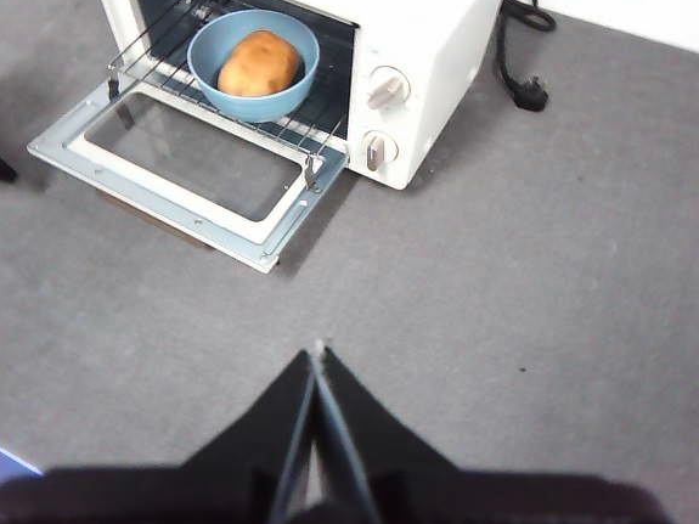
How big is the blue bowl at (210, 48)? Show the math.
Real size: about 11.7 cm
Edge pixels: (190, 66), (316, 66)
Apparent size = 316 - 190 = 126 px
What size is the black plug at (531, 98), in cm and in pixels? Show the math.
Real size: about 3.8 cm
Edge pixels: (523, 84), (539, 111)
Apparent size = sqrt((539 - 523)^2 + (111 - 84)^2) = 31 px
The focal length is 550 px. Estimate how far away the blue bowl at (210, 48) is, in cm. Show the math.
Distance from the camera = focal length * real size / apparent size = 550 * 11.7 / 126 = 51.1 cm
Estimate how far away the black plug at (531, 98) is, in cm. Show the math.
Distance from the camera = focal length * real size / apparent size = 550 * 3.8 / 31 = 67.4 cm
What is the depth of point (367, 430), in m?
0.09
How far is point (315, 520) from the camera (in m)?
0.09
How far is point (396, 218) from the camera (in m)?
0.58
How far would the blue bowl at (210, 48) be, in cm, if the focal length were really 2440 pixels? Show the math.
Distance from the camera = focal length * real size / apparent size = 2440 * 11.7 / 126 = 226.6 cm
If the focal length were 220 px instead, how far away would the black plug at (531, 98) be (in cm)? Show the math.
Distance from the camera = focal length * real size / apparent size = 220 * 3.8 / 31 = 27.0 cm
